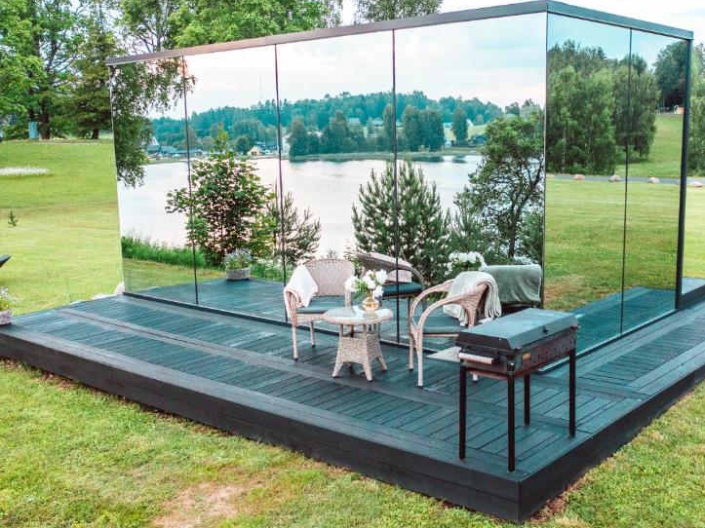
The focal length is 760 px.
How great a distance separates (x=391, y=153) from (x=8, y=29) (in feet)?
70.7

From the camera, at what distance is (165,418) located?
6291 mm

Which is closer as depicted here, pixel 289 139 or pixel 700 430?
pixel 700 430

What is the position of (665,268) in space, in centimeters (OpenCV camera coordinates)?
(325, 5, 789)

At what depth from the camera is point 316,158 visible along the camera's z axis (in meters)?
7.23

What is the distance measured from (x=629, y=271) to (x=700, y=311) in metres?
1.82

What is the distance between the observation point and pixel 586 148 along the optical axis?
6.34 m

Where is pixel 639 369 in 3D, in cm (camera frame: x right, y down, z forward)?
(234, 86, 619)

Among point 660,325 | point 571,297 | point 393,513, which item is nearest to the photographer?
point 393,513

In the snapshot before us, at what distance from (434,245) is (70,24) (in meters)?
31.8

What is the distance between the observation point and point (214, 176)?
8.06 m

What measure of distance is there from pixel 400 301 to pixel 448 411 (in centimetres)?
166

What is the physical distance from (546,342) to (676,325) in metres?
3.96

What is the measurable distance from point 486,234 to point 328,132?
1.84 m

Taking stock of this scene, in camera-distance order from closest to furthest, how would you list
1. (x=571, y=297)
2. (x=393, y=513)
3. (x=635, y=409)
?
(x=393, y=513) < (x=635, y=409) < (x=571, y=297)

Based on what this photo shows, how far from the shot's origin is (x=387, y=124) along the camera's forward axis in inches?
261

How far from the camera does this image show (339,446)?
506cm

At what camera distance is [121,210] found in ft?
29.9

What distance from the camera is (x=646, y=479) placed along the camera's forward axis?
15.4 feet

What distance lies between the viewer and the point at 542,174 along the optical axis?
19.2ft

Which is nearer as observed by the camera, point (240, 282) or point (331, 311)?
point (331, 311)

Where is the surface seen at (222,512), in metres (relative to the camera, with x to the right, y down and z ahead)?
(-0.78, 1.49, 4.60)
